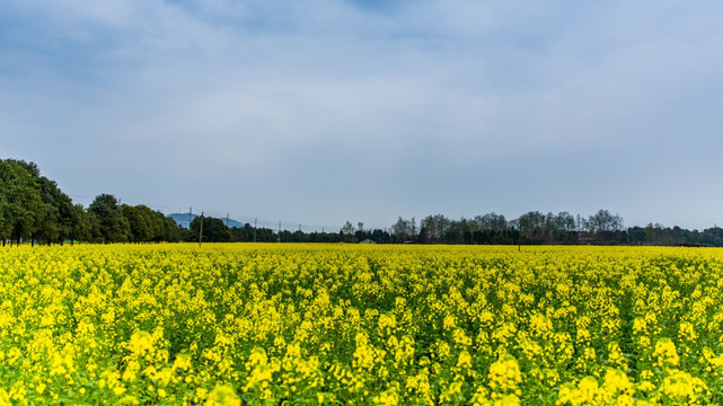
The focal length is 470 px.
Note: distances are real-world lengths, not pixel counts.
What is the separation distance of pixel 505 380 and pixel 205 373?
147 inches

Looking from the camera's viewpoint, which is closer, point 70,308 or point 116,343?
point 116,343

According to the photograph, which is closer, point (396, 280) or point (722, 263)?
point (396, 280)

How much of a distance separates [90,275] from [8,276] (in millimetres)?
2778

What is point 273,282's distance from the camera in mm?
19812

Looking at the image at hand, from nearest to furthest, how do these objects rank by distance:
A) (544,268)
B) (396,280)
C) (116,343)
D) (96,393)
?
(96,393) → (116,343) → (396,280) → (544,268)

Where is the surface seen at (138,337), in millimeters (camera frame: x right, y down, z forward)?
(-2589, 1563, 5469)

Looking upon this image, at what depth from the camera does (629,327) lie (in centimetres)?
1281

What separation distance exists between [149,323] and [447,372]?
709 centimetres

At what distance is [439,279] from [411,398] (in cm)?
1561

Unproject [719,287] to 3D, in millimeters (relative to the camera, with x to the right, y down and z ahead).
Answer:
(14475, 3402, 19094)

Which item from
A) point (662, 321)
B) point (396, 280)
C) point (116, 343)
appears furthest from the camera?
point (396, 280)

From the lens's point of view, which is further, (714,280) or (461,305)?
(714,280)

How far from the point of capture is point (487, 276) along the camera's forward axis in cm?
2250

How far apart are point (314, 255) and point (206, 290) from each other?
16841mm

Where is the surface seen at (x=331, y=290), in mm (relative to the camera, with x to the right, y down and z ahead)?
(-1153, 3310, 17859)

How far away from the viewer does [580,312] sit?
13781 millimetres

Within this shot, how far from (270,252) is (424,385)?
33.1m

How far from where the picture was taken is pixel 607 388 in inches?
199

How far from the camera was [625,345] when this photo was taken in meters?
11.1

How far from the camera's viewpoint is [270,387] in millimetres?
5965

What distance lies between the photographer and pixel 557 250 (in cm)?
4794

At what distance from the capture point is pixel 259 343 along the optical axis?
8742 millimetres
